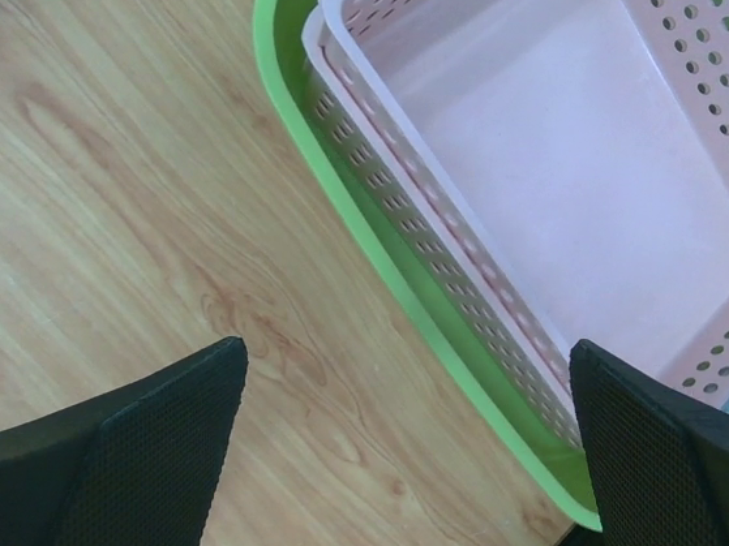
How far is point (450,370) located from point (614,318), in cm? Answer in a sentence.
Point (614,318) lies at a distance from point (450,370) of about 13.9 centimeters.
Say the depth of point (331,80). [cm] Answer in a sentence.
In this image, the depth of point (331,80) is roughly 23.7 centimeters.
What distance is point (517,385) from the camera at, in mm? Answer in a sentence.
Point (517,385) has a depth from the camera of 307 millimeters.
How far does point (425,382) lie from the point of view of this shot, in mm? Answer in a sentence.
Relative to the camera, point (425,382) sits at a depth of 342 millimeters.
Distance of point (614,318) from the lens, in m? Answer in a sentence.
In this image, the depth of point (614,318) is roughly 0.334 meters.
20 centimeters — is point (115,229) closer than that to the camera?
no
